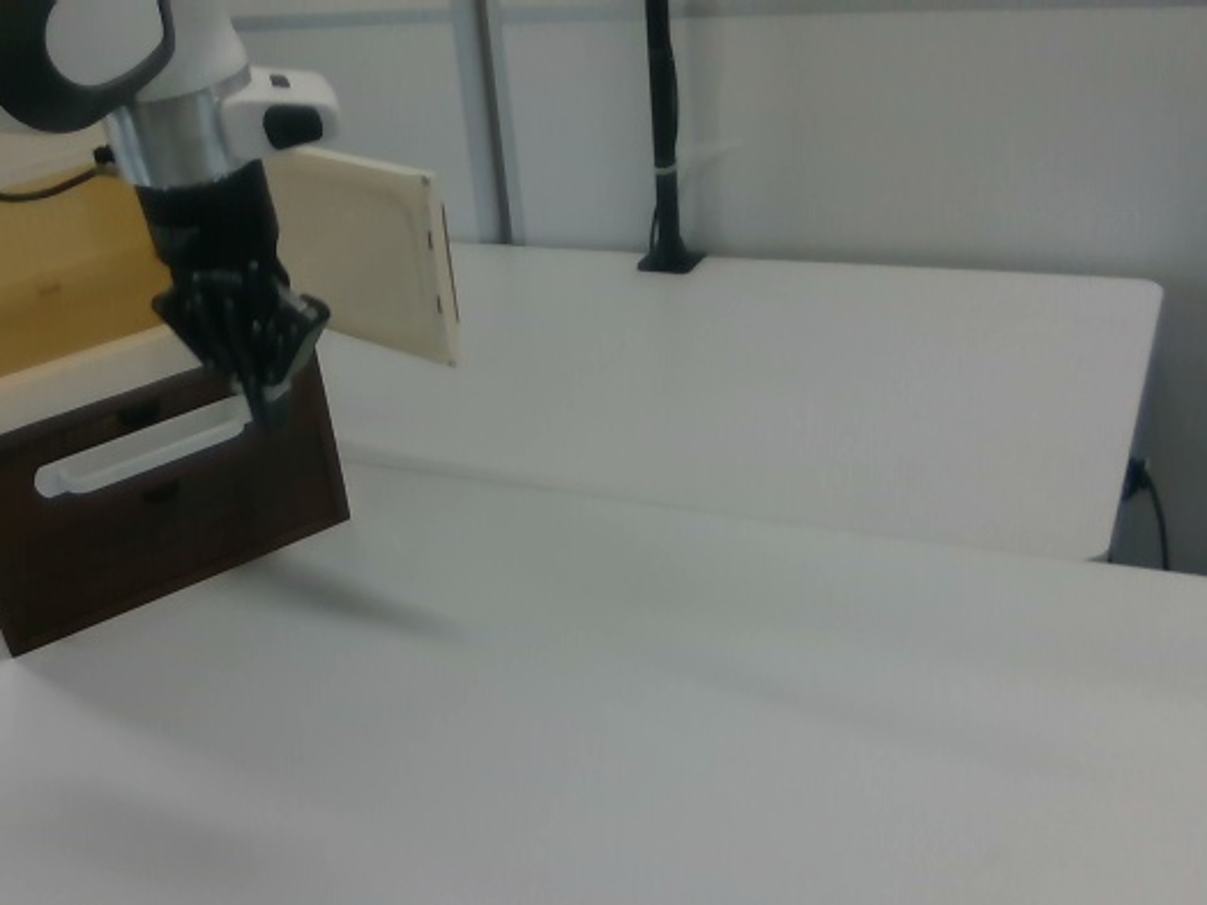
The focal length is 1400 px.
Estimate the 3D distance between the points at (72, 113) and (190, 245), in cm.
12.8
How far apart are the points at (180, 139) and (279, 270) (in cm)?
10.3
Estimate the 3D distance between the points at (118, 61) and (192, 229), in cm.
12.5
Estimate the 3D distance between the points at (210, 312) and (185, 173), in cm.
10.4
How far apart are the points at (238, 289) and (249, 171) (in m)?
0.070
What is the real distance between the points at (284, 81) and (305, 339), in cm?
14.7
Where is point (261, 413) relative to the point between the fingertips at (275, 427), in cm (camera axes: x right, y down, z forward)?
-0.6, -0.7, -1.8
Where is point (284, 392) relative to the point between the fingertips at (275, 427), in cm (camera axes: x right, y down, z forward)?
0.9, -2.0, -2.2
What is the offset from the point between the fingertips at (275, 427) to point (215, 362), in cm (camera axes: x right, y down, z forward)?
-3.5, -3.9, -2.5
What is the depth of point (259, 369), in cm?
87.0
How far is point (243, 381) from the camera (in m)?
0.886
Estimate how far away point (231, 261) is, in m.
0.809
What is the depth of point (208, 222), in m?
0.794
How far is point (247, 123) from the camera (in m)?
0.769
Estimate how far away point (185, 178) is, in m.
0.772
